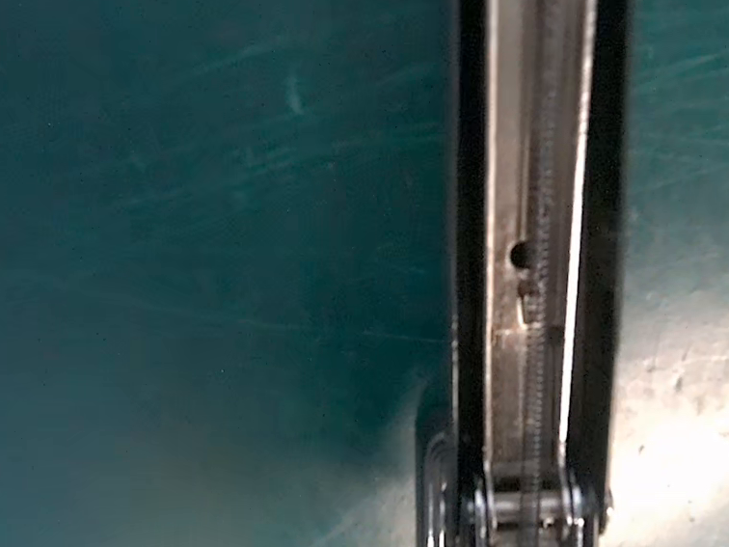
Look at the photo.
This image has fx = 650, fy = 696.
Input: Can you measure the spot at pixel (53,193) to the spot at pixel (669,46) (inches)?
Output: 3.9 inches.
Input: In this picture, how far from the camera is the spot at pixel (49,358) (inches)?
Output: 4.9 inches.
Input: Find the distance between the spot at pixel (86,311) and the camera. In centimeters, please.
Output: 12.1 centimeters.
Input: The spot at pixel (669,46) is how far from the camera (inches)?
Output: 3.8 inches.
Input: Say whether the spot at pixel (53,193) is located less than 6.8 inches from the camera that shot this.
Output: Yes.
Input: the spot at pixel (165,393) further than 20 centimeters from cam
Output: No.
